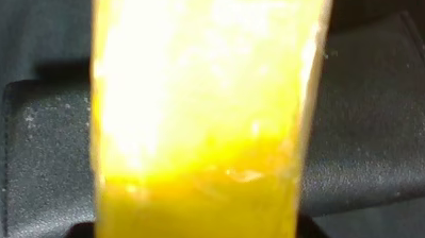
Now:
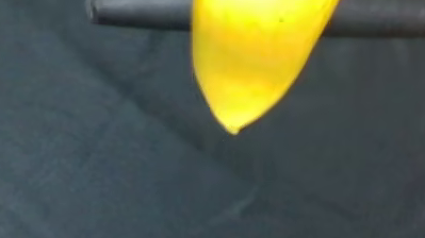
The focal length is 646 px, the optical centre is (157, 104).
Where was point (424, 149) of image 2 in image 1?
out of view
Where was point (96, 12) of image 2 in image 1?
out of view
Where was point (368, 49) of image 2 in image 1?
[335, 222]
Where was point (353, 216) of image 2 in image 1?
out of view
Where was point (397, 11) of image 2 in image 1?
[353, 184]
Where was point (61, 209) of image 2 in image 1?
out of view
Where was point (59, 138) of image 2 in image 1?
out of view
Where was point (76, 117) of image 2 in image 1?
out of view
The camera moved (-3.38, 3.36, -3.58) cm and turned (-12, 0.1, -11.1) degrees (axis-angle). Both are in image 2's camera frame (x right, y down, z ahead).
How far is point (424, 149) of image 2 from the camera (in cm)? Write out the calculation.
Same point in image 1: out of view, so can't triangulate
Estimated depth ~ 33.6 cm
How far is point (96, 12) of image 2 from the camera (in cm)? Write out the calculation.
Same point in image 1: out of view, so can't triangulate
Estimated depth ~ 29.6 cm
